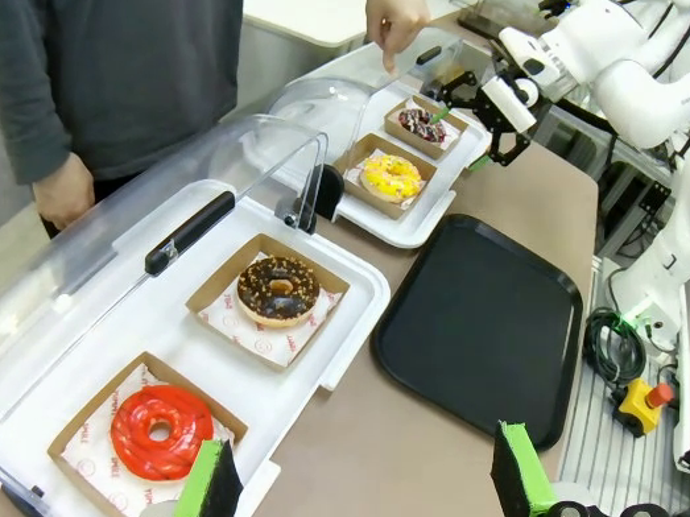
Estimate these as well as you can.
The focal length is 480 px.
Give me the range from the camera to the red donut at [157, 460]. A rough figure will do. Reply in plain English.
From the lens, the red donut at [157, 460] is about 15 in away.
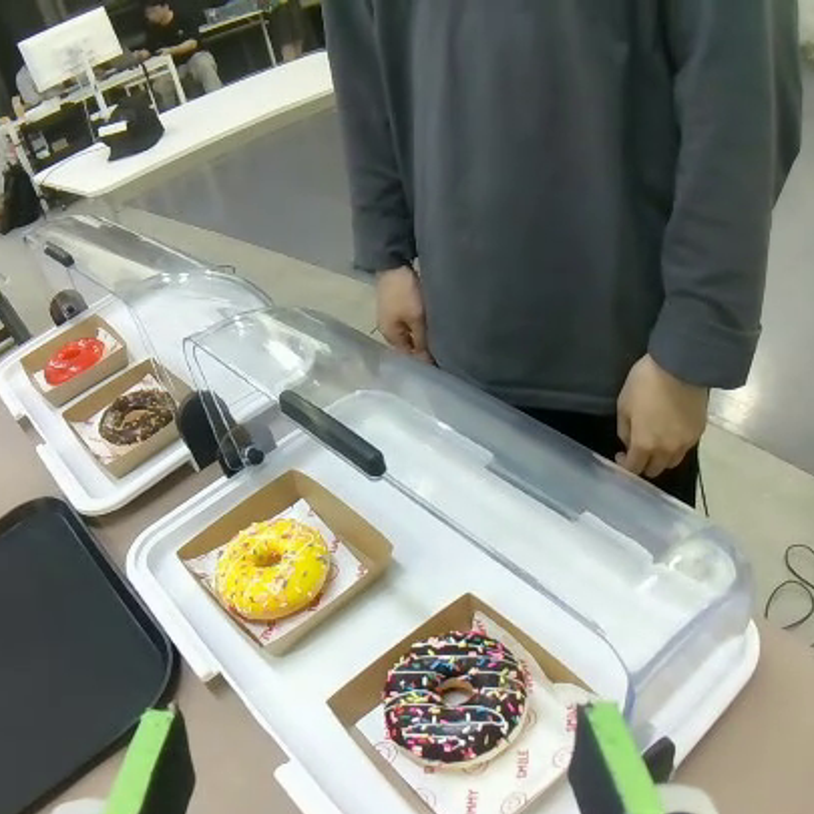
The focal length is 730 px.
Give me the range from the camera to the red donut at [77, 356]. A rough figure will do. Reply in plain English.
From the lens, the red donut at [77, 356] is about 35 in away.
